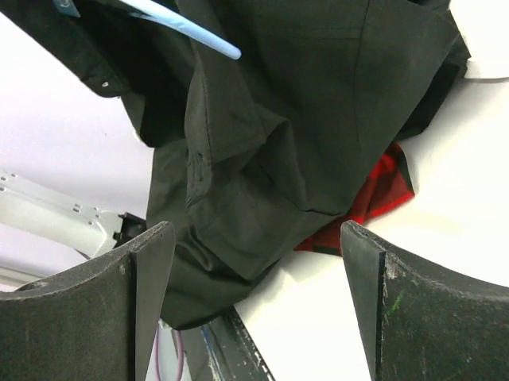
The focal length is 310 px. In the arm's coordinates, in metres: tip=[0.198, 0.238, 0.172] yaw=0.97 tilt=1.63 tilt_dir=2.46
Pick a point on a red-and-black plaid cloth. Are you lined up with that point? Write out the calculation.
Red-and-black plaid cloth: pixel (387, 188)
Going straight down, the gripper lands at: (432, 314)
Gap right in the image ≈ 0.011 m, ignoring height (the point only appears left of the landing spot because of the viewpoint)
Gap up in the image ≈ 0.107 m
Image right, in the arm's axes = (cos(yaw), sin(yaw)) = (cos(0.97), sin(0.97)) = (0.565, 0.825)
Image up, in the arm's axes = (-sin(yaw), cos(yaw)) = (-0.825, 0.565)
Move = gap right × image right + gap up × image up = 0.011 × (0.565, 0.825) + 0.107 × (-0.825, 0.565) = (-0.082, 0.070) m
Target = tip + move = (0.198, 0.238) + (-0.082, 0.070) = (0.116, 0.308) m
Length of the move = √((-0.082)² + 0.070²) = 0.108 m
Lined up (within 0.02 m)? 0.108 ≥ 0.02, so no
